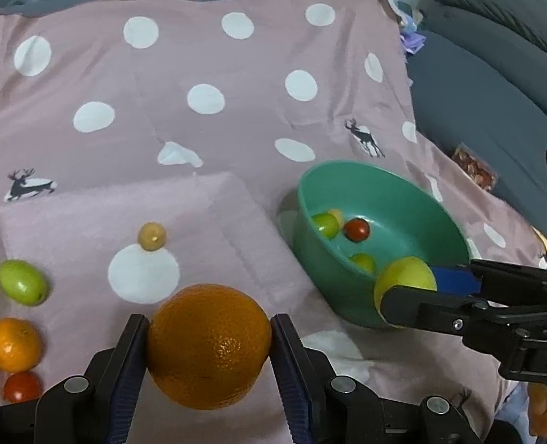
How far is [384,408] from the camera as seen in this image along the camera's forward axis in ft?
0.243

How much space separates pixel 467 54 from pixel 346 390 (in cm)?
104.6

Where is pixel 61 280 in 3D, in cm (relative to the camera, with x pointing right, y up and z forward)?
(-19.1, -5.3, 25.2)

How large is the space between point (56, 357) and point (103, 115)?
1.282ft

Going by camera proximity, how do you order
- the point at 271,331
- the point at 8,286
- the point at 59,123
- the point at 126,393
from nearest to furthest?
1. the point at 126,393
2. the point at 271,331
3. the point at 8,286
4. the point at 59,123

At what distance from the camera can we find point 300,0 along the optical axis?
2.081 ft

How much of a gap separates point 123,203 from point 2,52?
374 mm

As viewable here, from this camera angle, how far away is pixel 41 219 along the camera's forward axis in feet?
0.883

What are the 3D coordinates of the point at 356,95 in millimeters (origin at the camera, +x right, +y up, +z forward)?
(186, 267, 655)

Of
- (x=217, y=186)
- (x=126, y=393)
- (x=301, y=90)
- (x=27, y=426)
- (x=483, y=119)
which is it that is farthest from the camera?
(x=483, y=119)

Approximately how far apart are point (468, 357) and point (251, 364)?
1.107 feet

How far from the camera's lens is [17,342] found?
0.168 meters

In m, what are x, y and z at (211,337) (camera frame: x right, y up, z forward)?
(-0.018, -0.034, 0.092)

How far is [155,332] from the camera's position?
96 millimetres

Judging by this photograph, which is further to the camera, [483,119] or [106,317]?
[483,119]

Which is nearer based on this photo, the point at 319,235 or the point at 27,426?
the point at 27,426

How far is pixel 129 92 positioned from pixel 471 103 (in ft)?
2.646

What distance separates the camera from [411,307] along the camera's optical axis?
0.139 metres

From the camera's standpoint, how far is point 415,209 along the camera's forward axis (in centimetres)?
39.9

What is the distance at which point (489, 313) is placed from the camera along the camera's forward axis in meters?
0.116

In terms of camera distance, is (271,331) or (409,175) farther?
(409,175)

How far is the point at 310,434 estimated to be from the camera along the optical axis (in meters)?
0.067

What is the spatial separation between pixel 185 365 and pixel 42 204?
0.934 feet
